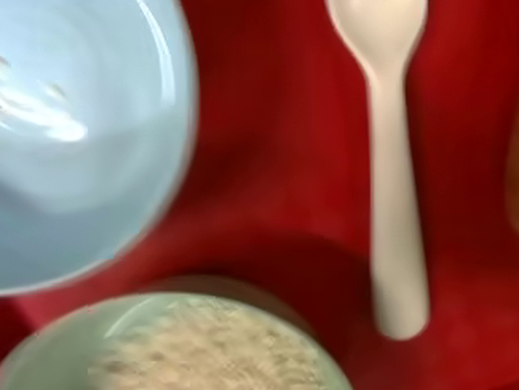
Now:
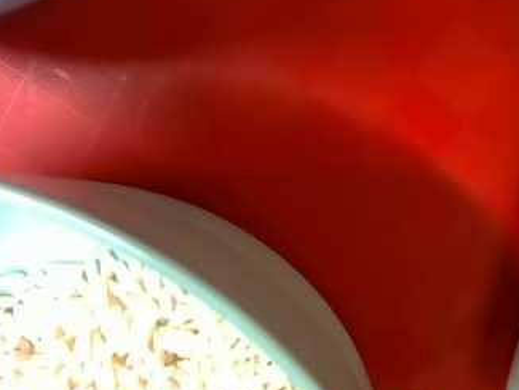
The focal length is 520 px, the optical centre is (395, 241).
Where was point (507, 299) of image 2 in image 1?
[366, 276]
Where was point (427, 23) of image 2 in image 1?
[285, 162]
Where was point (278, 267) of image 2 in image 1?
[247, 286]
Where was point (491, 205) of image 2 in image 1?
[341, 233]
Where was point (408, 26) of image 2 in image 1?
[276, 165]
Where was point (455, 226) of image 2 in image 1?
[327, 246]
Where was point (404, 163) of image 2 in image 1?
[294, 224]
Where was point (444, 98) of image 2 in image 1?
[303, 191]
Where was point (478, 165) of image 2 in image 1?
[329, 216]
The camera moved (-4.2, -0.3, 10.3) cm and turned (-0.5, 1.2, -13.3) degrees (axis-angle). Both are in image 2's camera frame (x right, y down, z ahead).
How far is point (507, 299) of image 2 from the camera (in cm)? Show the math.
In image 1: (366, 276)
Lens distortion: small
Corrected for the turn = (366, 276) rotated by (0.5, -1.2, 13.3) degrees = (348, 263)
Shift in x = 348 - 507 = -159 px
Pixels from centre = 348 - 395 = -47 px
Depth = (focal length × move right - pixels from centre × move ahead) / shift = (520 × (-4.2) - (-47) × 10.3) / (-159) = (-2184 - (-484.1)) / (-159) = -1699.9 / (-159) = 10.7 cm
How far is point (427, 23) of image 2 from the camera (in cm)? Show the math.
In image 1: (285, 162)
Lens distortion: small
Corrected for the turn = (285, 162) rotated by (0.5, -1.2, 13.3) degrees = (295, 132)
Shift in x = 295 - 427 = -132 px
Pixels from centre = 295 - 395 = -100 px
Depth = (focal length × move right - pixels from centre × move ahead) / shift = (520 × (-4.2) - (-100) × 10.3) / (-132) = (-2184 - (-1030)) / (-132) = -1154 / (-132) = 8.7 cm
